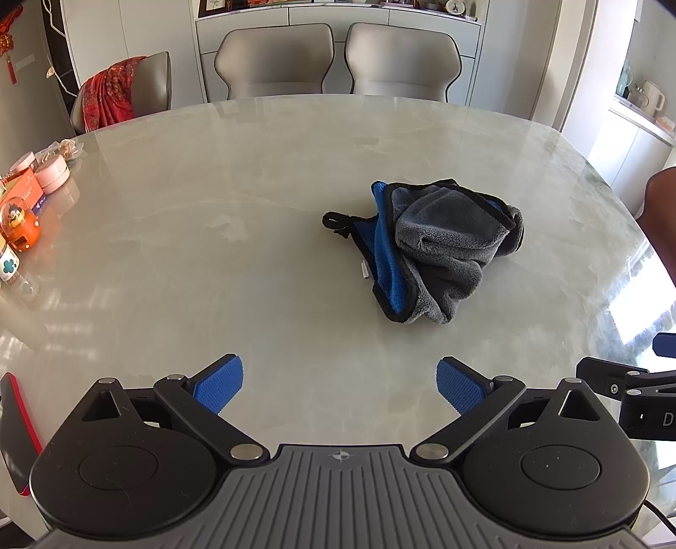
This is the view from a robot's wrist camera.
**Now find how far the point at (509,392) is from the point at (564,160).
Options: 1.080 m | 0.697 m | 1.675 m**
0.697 m

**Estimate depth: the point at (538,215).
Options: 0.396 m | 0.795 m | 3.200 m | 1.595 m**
0.396 m

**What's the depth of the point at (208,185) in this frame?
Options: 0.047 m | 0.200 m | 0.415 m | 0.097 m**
0.415 m

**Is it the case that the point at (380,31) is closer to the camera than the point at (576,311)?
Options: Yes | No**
No

